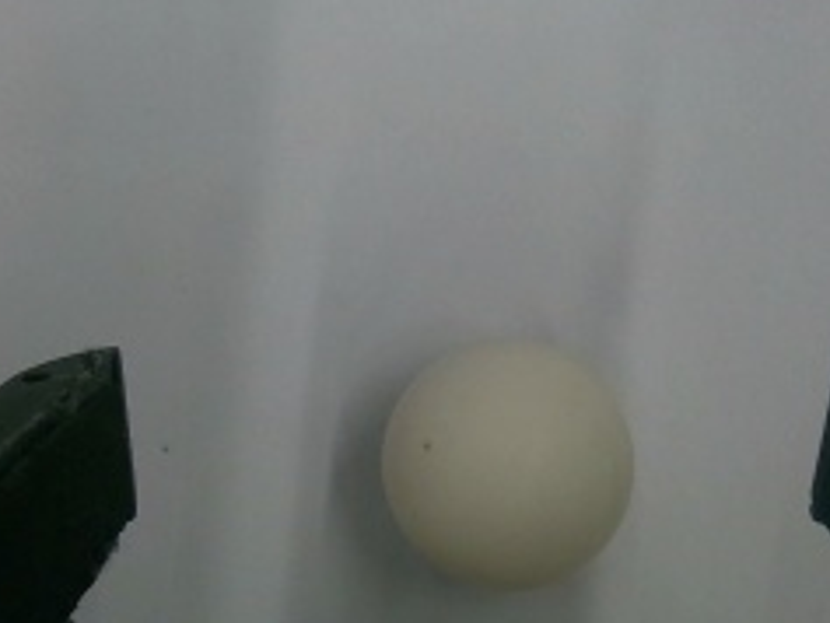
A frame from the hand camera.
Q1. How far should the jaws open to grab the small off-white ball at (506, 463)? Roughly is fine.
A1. Just about 0.04 m.

